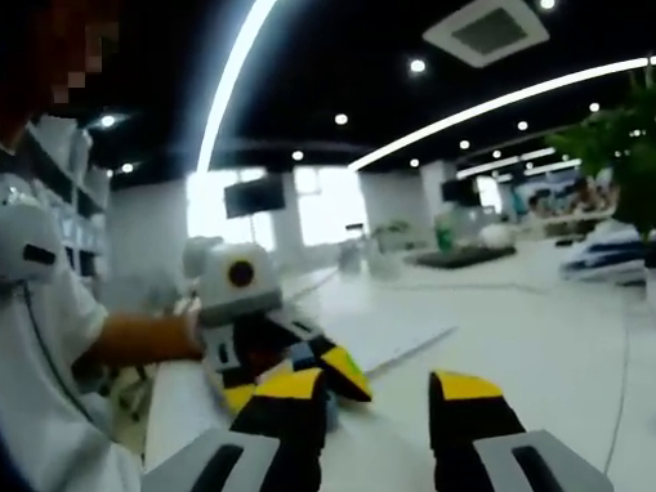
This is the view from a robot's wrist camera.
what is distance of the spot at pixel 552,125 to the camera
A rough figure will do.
~3.5 m

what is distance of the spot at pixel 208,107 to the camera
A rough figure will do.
~2.9 m

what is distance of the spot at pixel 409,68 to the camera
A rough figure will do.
~2.7 m

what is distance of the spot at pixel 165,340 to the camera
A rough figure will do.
~0.3 m

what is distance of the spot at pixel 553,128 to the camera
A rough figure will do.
~3.4 m

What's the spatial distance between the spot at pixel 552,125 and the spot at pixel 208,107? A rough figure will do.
~5.7 m

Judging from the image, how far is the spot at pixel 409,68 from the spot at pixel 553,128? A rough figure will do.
~3.2 m

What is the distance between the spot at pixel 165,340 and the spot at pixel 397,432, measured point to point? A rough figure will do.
~0.3 m

